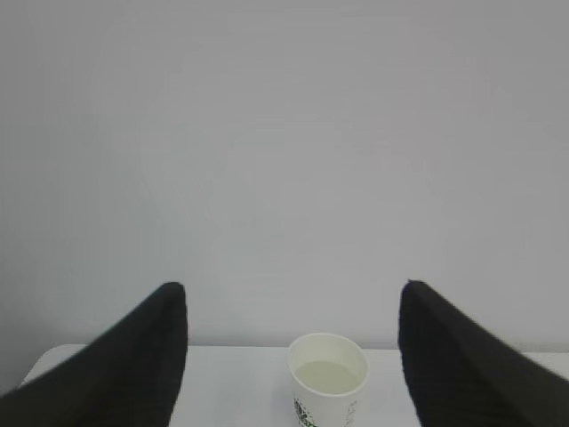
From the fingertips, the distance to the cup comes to forty centimetres.
